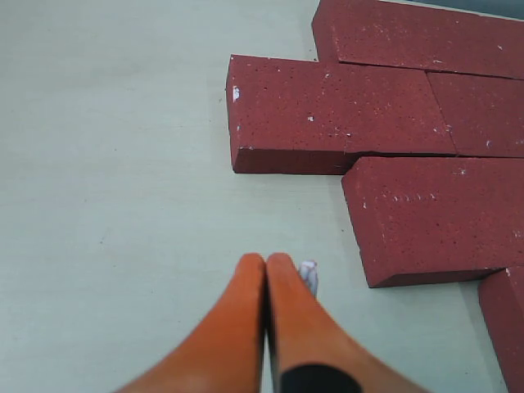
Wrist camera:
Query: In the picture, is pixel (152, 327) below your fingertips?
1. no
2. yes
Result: 2. yes
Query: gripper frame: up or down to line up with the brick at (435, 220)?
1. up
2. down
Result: 2. down
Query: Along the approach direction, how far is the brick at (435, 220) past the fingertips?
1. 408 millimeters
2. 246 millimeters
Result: 2. 246 millimeters
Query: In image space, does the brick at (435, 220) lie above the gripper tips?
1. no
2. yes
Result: 2. yes
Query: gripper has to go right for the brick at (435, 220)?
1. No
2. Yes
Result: 2. Yes
